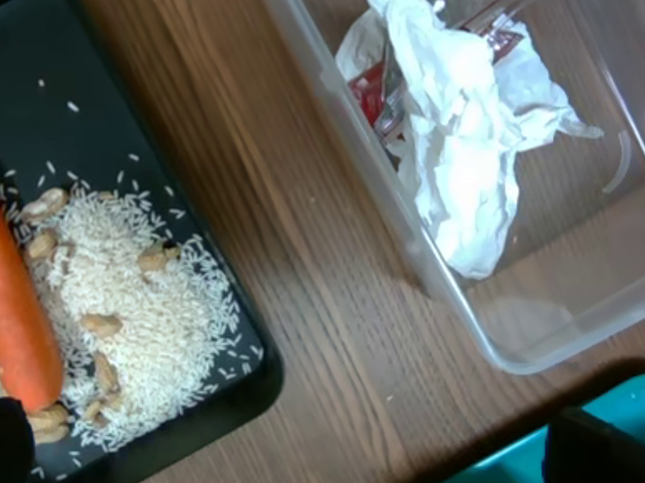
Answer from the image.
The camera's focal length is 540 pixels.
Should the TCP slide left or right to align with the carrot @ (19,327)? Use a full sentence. To grasp the carrot @ (19,327), the jaws have to slide left.
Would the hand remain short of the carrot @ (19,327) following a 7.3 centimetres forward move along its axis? Yes
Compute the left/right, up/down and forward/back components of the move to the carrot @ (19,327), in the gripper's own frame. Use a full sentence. The TCP reaches the carrot @ (19,327) after a tool-frame translation of 14.0 centimetres to the left, 9.2 centimetres down and 15.9 centimetres forward.
